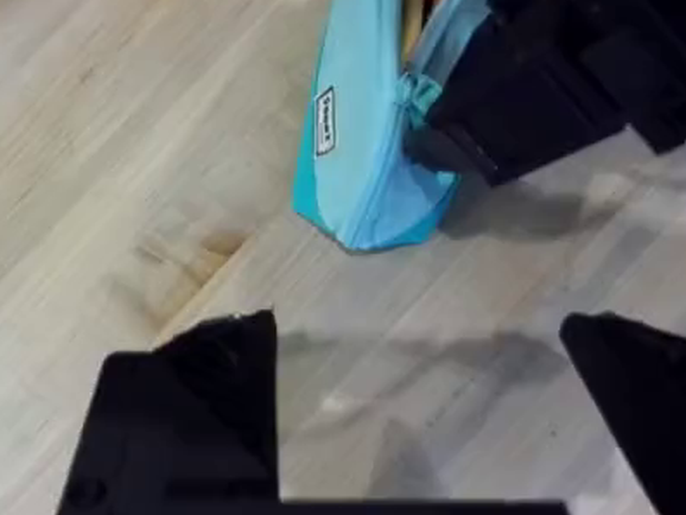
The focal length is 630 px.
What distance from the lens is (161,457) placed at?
0.120 m

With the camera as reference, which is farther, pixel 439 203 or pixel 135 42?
pixel 135 42

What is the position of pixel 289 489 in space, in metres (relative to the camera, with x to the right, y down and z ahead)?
(-0.028, 0.121, 0.323)

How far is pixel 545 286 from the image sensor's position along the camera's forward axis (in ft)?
1.130

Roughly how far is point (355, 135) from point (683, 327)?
0.196 meters

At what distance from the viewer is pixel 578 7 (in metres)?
0.190

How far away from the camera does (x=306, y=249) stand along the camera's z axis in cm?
35.0

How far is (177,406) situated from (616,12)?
0.512 feet

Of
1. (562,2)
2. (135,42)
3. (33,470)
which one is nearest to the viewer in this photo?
(562,2)

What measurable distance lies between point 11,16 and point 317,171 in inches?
9.17

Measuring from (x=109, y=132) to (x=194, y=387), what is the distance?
0.865 feet

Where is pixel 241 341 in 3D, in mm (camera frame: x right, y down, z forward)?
(-28, 23, 168)

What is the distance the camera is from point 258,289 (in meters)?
0.346

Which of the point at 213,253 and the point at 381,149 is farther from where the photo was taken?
the point at 213,253

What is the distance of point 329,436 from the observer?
329 mm

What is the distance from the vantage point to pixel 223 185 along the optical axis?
359mm

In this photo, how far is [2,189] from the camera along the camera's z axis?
0.360 m

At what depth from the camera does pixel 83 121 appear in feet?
1.209

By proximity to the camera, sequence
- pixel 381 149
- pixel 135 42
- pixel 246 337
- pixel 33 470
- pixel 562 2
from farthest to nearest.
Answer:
pixel 135 42, pixel 33 470, pixel 381 149, pixel 562 2, pixel 246 337

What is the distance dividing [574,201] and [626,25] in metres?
0.181

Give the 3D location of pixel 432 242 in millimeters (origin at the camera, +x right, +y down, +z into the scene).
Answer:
(48, -8, 350)

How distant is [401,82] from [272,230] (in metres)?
0.121

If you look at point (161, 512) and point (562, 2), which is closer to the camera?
point (161, 512)
